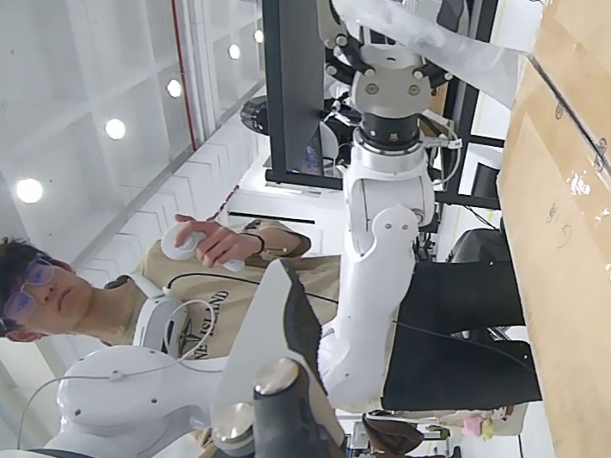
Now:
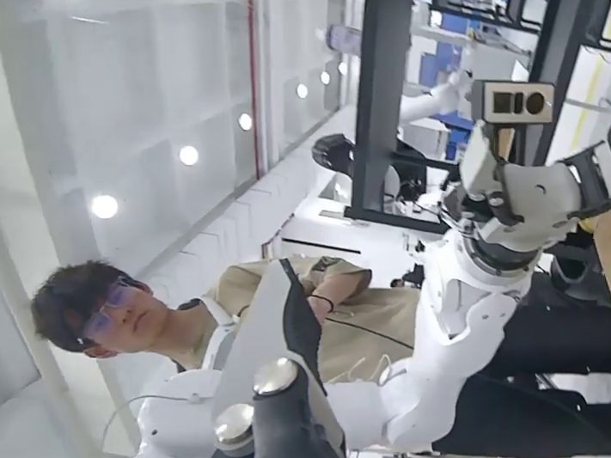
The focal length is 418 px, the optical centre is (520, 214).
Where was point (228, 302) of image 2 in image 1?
[157, 275]
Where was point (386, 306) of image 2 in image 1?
[323, 270]
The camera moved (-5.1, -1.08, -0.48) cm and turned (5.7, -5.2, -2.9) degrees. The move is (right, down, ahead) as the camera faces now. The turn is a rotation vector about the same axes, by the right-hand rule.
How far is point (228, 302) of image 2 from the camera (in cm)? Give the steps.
In image 1: (157, 275)
Lens distortion: too large to triangulate
Estimated depth ~ 88.3 cm
